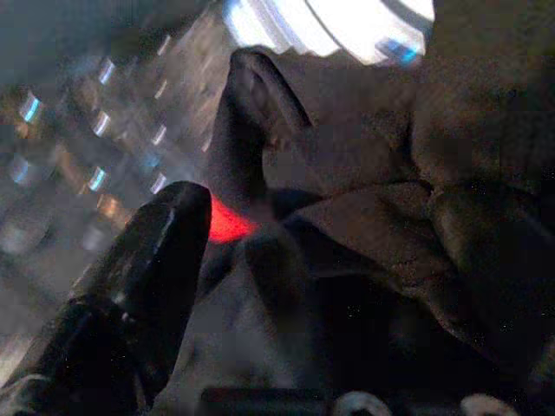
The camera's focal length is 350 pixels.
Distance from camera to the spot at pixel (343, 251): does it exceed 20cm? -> No
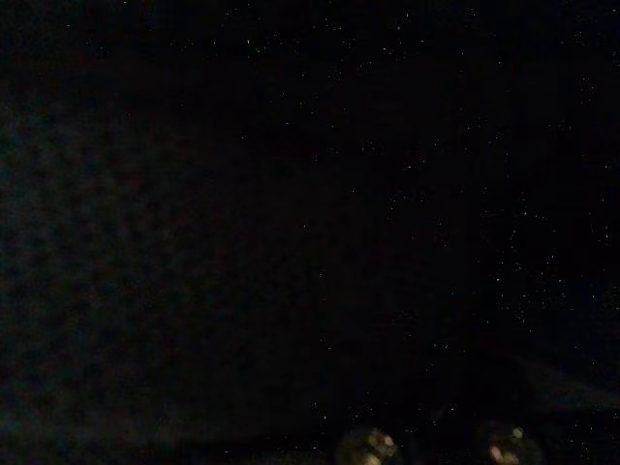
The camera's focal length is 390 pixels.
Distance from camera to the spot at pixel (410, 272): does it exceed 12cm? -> No
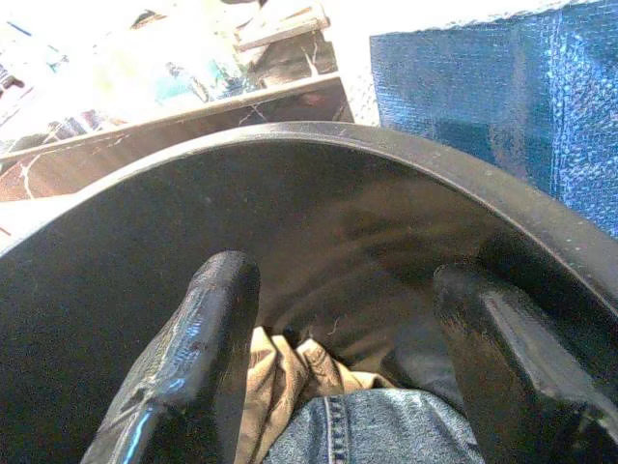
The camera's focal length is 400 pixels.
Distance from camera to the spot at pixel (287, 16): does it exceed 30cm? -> Yes
